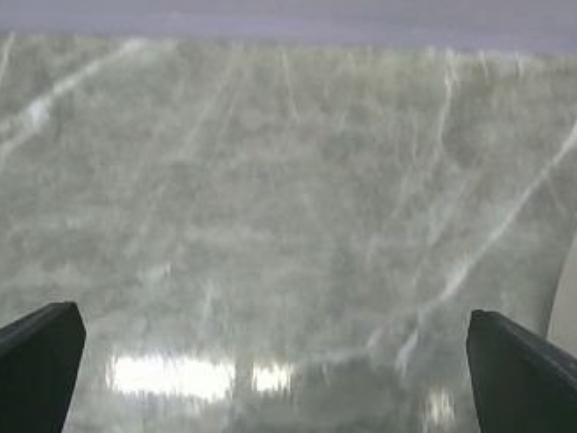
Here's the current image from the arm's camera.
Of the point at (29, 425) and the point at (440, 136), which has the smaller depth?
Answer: The point at (29, 425)
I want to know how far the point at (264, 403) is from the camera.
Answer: 0.314 m
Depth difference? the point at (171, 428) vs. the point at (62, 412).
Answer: 0.174 m
